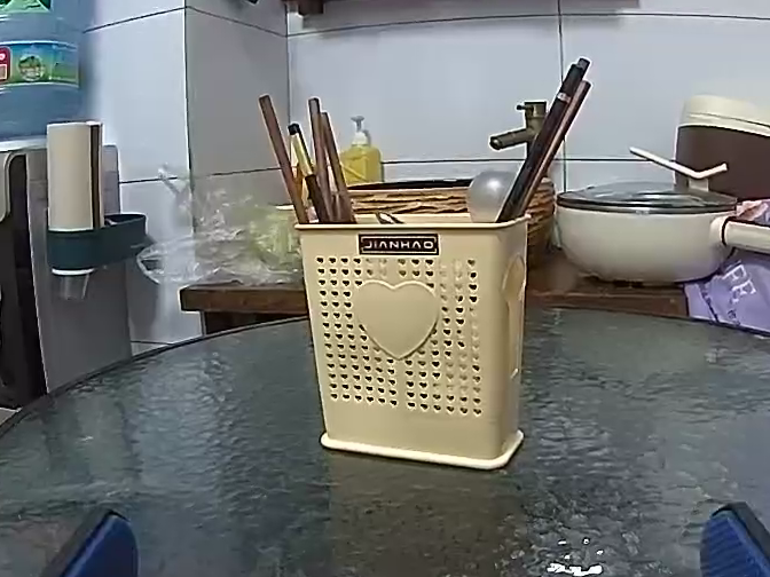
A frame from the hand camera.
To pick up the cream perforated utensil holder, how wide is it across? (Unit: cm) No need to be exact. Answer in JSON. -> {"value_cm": 14}
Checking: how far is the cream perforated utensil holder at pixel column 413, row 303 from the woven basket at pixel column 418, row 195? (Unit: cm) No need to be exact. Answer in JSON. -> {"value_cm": 62}
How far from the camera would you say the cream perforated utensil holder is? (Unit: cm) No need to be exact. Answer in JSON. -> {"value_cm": 43}
